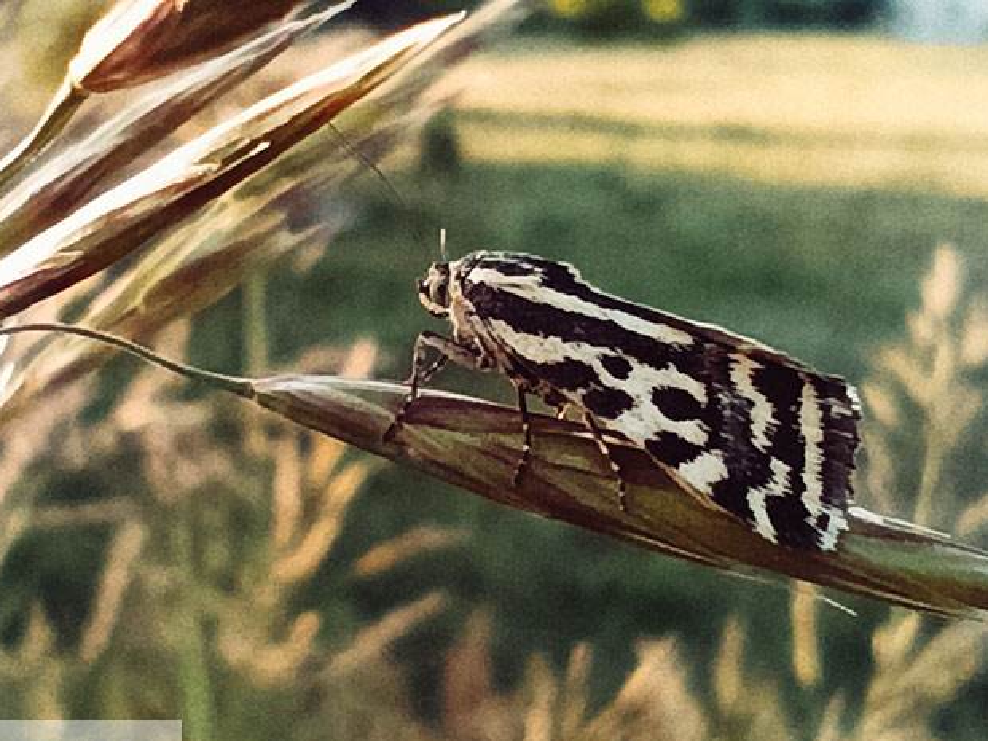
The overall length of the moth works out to 0.5 inches.
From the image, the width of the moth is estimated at 0.2 inches.
